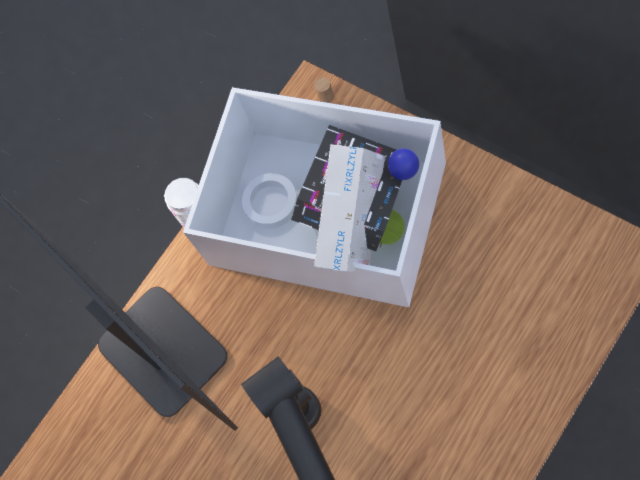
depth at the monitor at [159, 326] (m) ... 1.92
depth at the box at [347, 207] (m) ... 1.68
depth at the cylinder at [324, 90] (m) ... 2.01
